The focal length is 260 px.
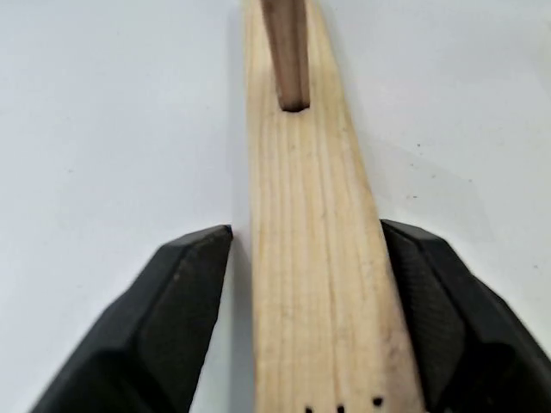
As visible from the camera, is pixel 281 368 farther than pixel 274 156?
No

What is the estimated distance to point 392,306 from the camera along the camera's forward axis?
0.069 meters

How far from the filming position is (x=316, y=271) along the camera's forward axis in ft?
0.244

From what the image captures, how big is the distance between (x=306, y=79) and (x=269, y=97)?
0.061 ft

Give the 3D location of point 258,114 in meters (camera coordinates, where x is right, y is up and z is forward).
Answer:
(-0.012, 0.040, 0.098)

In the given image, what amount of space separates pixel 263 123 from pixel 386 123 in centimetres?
6.2

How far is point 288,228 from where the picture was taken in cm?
8.0

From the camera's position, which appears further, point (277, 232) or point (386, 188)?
point (386, 188)

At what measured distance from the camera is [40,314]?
92 mm

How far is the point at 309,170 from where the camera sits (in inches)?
3.44

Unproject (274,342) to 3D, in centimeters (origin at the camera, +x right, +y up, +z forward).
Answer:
(-0.5, -3.2, 6.8)

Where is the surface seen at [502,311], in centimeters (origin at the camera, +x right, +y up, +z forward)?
(4.4, -1.9, 5.4)

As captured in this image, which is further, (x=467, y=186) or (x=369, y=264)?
(x=467, y=186)

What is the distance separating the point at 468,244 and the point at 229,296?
91 millimetres

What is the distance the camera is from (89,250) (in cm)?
10.1

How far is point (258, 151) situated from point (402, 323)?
0.070 metres

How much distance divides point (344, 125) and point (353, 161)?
0.051 ft

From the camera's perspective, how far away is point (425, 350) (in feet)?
0.211

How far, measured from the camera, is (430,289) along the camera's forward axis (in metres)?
0.063

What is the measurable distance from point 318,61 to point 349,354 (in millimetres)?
108

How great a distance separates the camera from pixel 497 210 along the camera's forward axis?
0.104m
